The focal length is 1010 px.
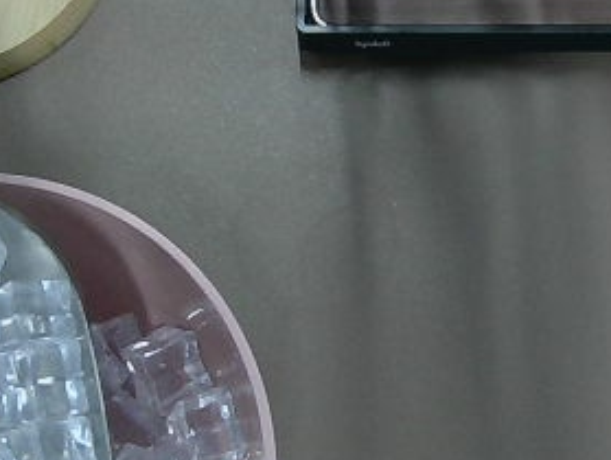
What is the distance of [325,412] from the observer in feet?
1.33

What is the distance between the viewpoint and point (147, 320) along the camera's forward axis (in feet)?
1.21

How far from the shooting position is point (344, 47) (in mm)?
454

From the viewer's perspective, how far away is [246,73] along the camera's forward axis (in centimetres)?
45.4

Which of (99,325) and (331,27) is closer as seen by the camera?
(99,325)

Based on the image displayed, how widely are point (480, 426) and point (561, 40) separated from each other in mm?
175

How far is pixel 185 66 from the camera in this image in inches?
17.92

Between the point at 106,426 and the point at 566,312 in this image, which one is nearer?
the point at 106,426

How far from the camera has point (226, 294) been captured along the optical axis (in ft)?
1.38

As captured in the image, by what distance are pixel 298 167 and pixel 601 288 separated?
0.14m

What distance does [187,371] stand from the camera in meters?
0.36

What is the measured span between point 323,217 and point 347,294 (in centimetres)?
3.5

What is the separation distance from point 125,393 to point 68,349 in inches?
1.52

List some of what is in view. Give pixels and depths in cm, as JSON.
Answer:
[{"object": "pink ice bowl", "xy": [220, 406], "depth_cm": 34.3}]

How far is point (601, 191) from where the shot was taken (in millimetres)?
434

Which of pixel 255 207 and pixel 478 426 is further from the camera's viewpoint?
pixel 255 207

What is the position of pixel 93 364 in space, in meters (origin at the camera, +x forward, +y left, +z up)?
(0.323, 0.067, -0.043)

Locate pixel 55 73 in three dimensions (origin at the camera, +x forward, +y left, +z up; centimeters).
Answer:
(45.6, 11.2, 7.0)
